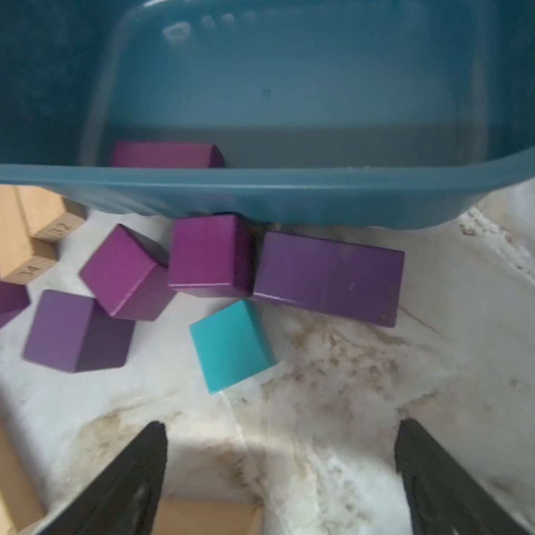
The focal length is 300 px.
To line the teal cube near 232,344 up with the gripper, the robot's other arm would have to move it in this image to the right.
Vertical direction in the photo, the storage bin near 277,181 to the teal cube near 232,344: down.
